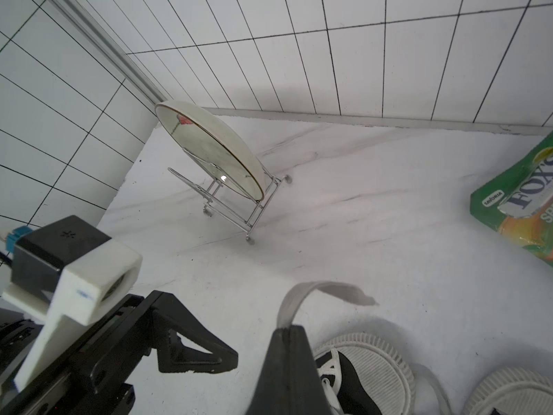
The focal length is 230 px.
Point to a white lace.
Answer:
[310, 291]

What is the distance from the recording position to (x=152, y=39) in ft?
1.655

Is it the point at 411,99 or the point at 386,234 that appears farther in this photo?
the point at 411,99

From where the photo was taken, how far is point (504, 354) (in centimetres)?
22.6

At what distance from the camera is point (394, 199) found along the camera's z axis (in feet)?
1.085

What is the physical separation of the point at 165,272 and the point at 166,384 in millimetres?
164

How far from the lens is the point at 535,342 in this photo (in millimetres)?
221

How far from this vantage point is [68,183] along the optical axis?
55.0 cm

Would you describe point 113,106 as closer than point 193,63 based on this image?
No

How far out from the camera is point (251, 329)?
33.7 cm

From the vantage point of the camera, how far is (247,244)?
15.59 inches

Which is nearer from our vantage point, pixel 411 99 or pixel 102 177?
pixel 411 99

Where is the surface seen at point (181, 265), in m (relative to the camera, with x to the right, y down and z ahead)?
(-0.170, 0.099, 0.432)

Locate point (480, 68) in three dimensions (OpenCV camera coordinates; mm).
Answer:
(261, -164, 281)

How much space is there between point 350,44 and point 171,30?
1.149 ft

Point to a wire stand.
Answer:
(226,208)

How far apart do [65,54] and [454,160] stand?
0.751 metres

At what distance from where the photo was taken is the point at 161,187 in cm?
54.1

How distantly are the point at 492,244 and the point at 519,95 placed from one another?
18.6cm
